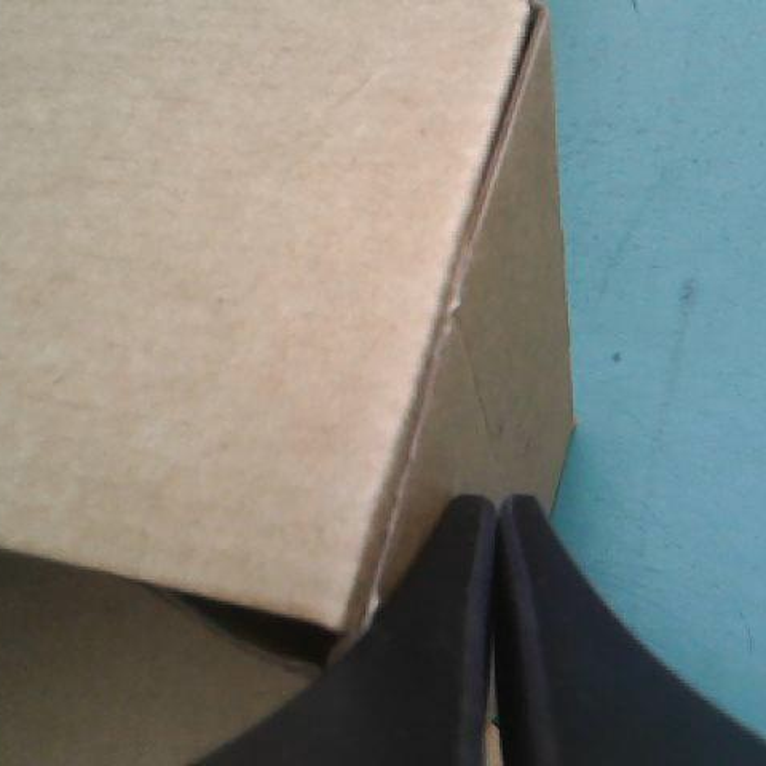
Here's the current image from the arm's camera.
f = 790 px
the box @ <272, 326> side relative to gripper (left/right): Left
